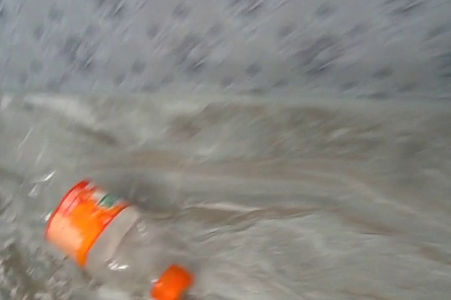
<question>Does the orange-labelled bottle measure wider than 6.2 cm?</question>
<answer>No.</answer>
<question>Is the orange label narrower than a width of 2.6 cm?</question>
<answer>No.</answer>
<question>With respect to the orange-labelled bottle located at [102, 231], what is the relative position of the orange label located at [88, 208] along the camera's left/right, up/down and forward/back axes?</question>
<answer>Left: 1.2 cm, up: 1.7 cm and forward: 0.6 cm.</answer>
